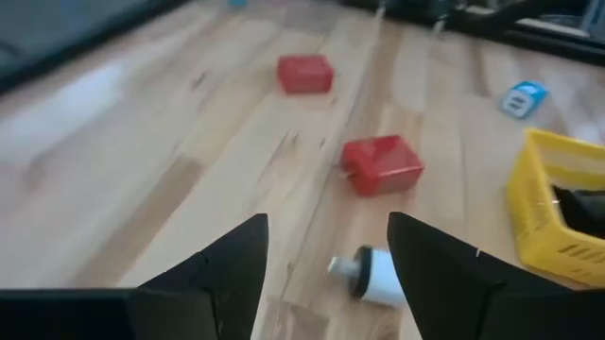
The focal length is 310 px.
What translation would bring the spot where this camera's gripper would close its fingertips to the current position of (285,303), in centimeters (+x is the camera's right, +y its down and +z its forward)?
(-2.3, 6.6, 8.9)

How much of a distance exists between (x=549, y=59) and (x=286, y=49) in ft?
1.508

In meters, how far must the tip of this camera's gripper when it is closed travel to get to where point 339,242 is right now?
0.130

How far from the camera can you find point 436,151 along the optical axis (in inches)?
12.52

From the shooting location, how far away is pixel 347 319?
196 millimetres

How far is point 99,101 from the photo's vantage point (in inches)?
12.39

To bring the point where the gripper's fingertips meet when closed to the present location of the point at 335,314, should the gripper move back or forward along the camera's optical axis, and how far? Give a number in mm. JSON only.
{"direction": "forward", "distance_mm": 88}

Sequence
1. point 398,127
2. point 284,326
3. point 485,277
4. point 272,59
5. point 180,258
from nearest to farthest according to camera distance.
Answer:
point 485,277 < point 284,326 < point 180,258 < point 398,127 < point 272,59

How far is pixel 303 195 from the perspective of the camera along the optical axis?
26.0 centimetres

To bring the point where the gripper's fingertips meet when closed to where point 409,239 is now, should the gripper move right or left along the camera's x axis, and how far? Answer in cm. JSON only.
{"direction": "right", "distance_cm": 2.0}

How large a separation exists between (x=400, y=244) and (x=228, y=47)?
40.6 centimetres

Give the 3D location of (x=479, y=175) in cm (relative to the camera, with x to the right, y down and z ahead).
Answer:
(17.3, 0.2, 30.1)

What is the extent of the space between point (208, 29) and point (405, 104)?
0.306m

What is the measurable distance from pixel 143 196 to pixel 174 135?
75 mm

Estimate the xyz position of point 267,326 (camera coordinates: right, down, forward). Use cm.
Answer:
(-2.3, 9.5, 18.8)

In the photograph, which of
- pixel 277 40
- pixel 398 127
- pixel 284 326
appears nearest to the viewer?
pixel 284 326

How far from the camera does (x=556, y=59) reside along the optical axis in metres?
0.529

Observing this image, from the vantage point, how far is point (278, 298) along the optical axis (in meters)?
0.200

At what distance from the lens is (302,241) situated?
0.759ft

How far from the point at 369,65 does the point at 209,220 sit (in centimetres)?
31.9

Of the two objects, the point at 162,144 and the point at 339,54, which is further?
the point at 339,54

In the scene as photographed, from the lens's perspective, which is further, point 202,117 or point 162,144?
point 202,117

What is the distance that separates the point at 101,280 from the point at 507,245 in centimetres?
30.1

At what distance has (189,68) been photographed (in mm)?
376

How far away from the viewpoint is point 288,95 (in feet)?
1.173

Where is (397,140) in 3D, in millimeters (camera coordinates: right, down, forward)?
(85, -30, 279)

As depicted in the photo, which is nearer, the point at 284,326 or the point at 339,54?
the point at 284,326
